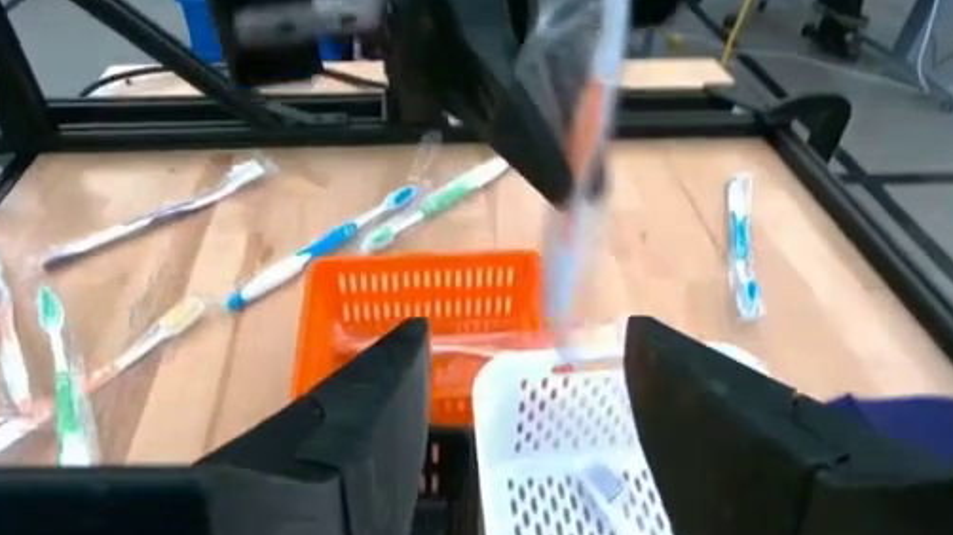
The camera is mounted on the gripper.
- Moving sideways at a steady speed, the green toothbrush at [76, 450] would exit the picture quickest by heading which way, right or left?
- left
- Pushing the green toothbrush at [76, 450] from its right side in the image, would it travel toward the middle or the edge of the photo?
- the edge
